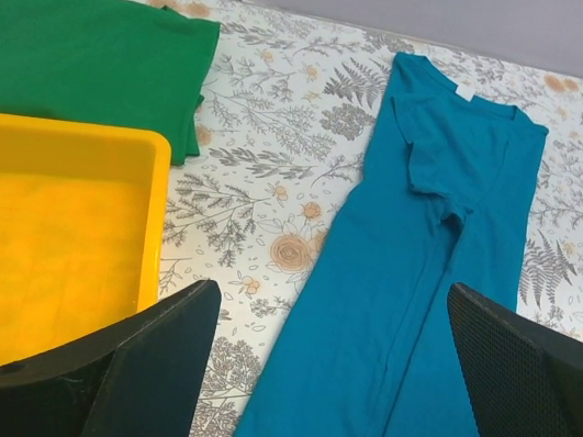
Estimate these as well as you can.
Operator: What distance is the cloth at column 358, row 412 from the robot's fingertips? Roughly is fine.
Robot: 25 centimetres
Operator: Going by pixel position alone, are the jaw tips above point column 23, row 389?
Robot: yes
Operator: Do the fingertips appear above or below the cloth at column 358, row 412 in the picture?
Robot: above
